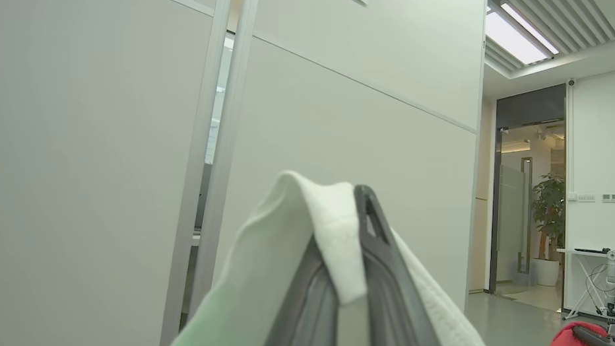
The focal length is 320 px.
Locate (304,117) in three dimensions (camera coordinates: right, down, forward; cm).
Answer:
(-0.5, -13.8, 80.8)

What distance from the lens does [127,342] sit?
0.615 meters

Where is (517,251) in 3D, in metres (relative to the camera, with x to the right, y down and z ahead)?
(2.680, 1.003, 3.807)

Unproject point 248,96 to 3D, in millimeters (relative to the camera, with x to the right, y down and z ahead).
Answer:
(-130, -171, 739)

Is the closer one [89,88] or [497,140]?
[89,88]

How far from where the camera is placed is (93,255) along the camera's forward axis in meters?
0.599

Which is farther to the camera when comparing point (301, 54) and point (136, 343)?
point (301, 54)

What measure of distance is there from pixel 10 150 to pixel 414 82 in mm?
982

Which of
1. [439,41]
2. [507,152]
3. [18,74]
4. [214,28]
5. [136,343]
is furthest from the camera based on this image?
[507,152]

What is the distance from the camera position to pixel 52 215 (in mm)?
574

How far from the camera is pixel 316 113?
32.53 inches

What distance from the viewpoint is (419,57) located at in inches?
40.34

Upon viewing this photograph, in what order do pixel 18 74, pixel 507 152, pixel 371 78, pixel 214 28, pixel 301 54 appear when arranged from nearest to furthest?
pixel 18 74 → pixel 214 28 → pixel 301 54 → pixel 371 78 → pixel 507 152

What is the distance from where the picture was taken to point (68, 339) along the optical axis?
571mm

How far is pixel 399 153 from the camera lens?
975 mm

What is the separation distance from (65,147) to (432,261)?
1001 millimetres

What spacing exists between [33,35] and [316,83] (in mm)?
549

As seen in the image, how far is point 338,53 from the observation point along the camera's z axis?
2.821 ft

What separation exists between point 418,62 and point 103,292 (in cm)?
102.3

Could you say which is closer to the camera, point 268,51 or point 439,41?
point 268,51

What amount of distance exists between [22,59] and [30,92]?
5.4 centimetres

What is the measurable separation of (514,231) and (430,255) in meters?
3.628

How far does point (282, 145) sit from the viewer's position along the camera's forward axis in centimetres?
77.7
